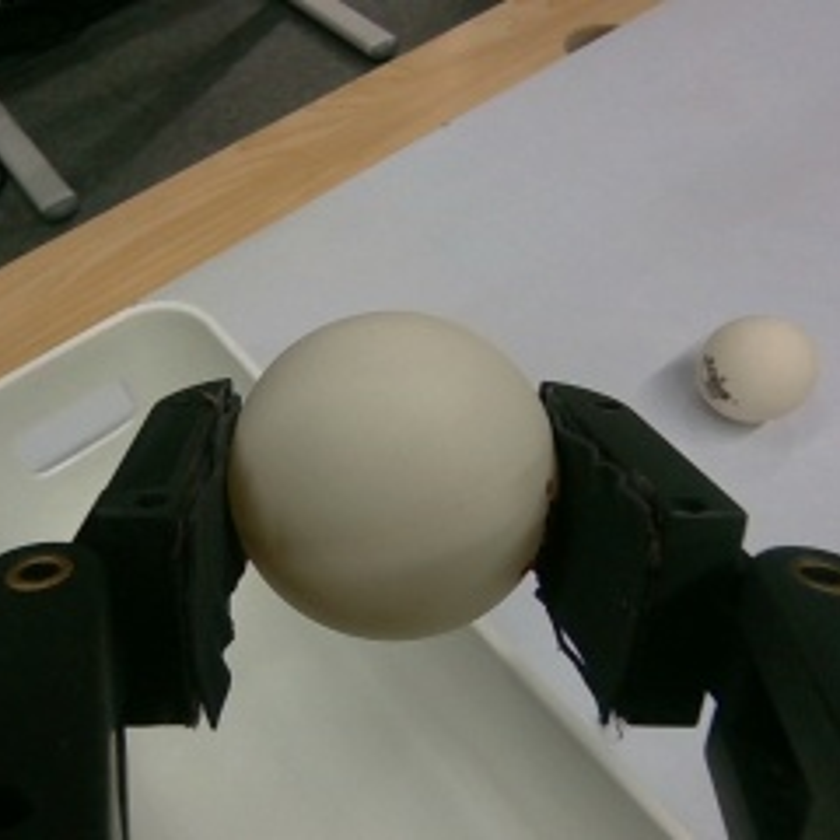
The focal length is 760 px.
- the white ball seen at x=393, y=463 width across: 3.8 centimetres
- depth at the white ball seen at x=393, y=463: 8.5 centimetres
